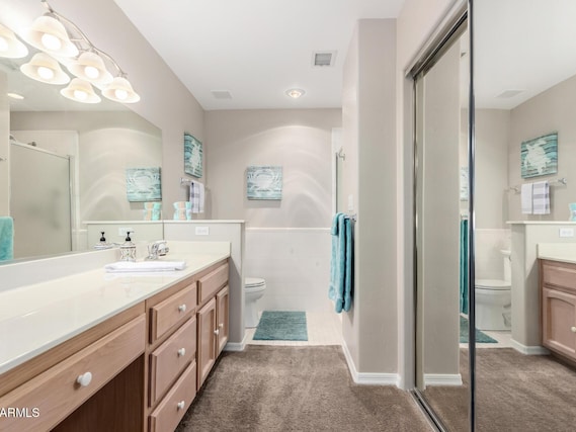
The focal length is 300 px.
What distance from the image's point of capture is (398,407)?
1.71 m

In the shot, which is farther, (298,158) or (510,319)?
(298,158)

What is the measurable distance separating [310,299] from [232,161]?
189 centimetres

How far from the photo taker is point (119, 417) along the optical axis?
112cm

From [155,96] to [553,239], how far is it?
2619mm

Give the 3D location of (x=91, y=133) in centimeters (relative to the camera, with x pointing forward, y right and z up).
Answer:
(169, -109, 46)

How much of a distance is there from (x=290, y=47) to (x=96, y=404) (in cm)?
249

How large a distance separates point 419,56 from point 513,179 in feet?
3.32

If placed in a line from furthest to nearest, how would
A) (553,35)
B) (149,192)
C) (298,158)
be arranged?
(298,158)
(149,192)
(553,35)

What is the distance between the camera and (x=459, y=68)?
139 centimetres

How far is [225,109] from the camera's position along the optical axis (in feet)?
12.1

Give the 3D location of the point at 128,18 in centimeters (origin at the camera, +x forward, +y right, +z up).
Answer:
(204, -107, 132)

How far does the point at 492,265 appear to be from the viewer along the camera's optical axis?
1148 millimetres

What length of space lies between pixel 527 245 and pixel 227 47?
236 centimetres

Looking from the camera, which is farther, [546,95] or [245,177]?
[245,177]

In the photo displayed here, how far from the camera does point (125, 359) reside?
3.28 feet

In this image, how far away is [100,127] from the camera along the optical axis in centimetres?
177

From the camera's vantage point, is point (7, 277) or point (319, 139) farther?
point (319, 139)

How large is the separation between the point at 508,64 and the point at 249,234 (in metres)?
2.92

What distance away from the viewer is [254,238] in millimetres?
3575

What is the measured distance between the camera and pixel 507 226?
1.06m

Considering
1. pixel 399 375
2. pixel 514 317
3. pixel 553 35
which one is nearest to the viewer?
pixel 553 35

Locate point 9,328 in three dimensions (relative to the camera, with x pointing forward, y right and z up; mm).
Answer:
(769, -699, -282)
